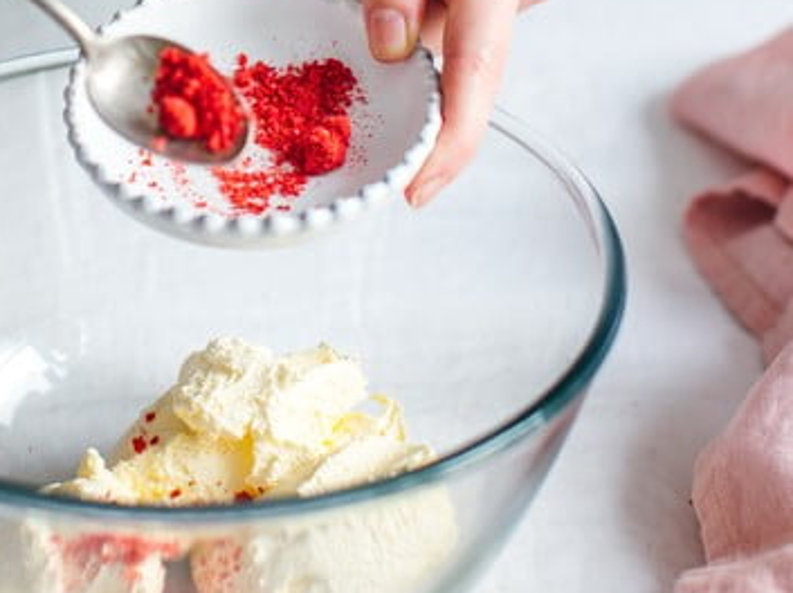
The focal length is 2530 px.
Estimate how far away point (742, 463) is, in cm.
61.5
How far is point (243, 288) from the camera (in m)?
0.70
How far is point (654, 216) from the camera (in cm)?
72.9
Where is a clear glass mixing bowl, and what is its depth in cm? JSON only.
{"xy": [104, 315], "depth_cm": 69.8}
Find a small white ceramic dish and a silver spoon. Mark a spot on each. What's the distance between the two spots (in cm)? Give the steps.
Small white ceramic dish: pixel (277, 43), depth ≈ 67.3 cm
Silver spoon: pixel (102, 52), depth ≈ 64.0 cm
Offset across the image ≈ 4.5 cm
Depth offset = 67.3 - 64.0 = 3.3 cm
Straight-line distance = √(offset across the image² + depth offset²) = √(4.5² + 3.3²) = 5.6 cm
